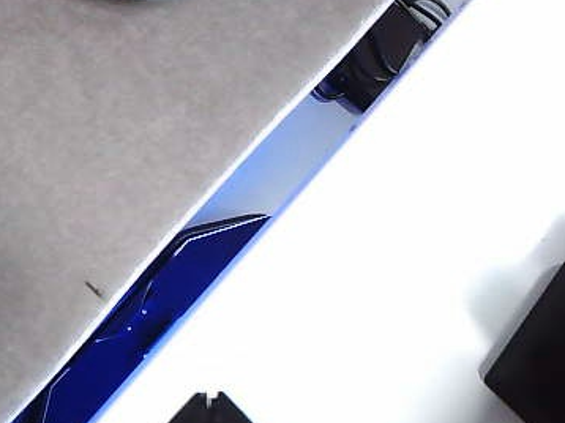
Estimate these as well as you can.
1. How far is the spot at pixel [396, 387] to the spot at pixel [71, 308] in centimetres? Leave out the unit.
15.0
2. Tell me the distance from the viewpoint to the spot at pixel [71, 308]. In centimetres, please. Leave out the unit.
28.0
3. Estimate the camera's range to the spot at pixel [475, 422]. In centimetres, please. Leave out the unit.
33.9
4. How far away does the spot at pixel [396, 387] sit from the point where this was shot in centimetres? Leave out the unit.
32.7
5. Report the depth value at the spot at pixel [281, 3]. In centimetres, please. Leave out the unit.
35.2
